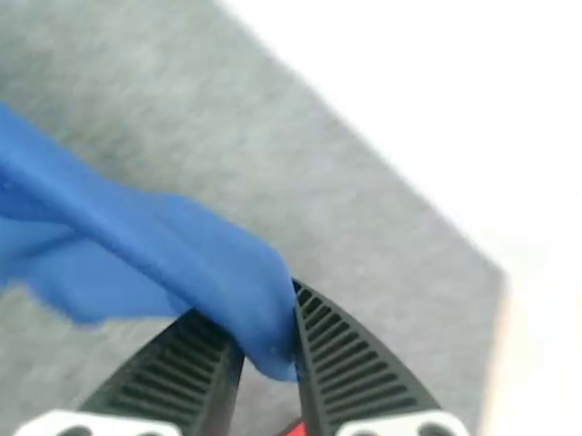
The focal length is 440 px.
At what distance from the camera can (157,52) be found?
39.2cm

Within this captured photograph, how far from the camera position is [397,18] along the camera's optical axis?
36.5cm

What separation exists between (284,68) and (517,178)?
262 millimetres

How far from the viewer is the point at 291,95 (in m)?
0.464

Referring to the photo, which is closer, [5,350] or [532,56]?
[5,350]

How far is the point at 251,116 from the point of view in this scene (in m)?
0.431

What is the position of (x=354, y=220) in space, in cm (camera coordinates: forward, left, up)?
(47.9, -6.9, -0.3)

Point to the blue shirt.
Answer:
(154, 261)

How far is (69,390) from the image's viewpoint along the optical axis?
305 millimetres

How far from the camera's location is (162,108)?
38.3 centimetres

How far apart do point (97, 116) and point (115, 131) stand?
16 mm

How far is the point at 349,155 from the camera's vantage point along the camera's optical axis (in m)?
0.492

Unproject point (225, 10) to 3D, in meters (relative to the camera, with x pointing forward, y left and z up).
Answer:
(0.439, 0.065, 0.206)

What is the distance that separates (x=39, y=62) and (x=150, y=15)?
0.357 ft

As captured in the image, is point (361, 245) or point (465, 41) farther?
point (361, 245)

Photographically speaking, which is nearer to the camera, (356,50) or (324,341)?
(324,341)

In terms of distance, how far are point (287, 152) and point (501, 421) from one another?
387 mm

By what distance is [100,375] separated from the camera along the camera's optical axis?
318 millimetres
